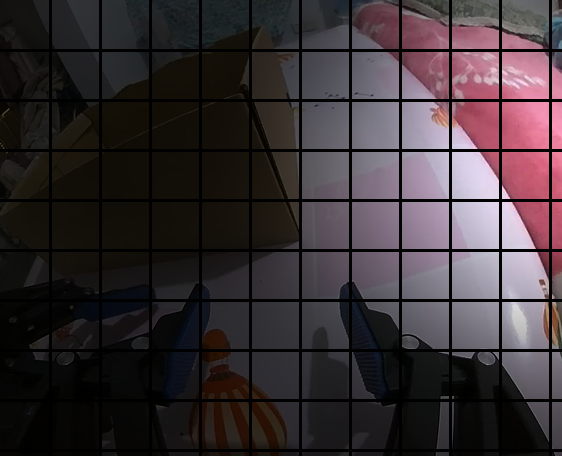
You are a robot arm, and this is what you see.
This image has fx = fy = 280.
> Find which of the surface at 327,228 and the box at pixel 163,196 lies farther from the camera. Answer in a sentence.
It's the surface at 327,228.
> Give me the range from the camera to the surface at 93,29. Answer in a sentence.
It's 1.040 meters away.
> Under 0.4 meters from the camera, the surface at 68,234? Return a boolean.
true
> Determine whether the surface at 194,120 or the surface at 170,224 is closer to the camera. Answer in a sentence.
The surface at 194,120 is in front.
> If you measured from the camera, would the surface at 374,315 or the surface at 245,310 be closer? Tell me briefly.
The surface at 374,315, it seems.
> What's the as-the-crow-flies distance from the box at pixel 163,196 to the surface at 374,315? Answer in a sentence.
I'd say 0.127 meters.
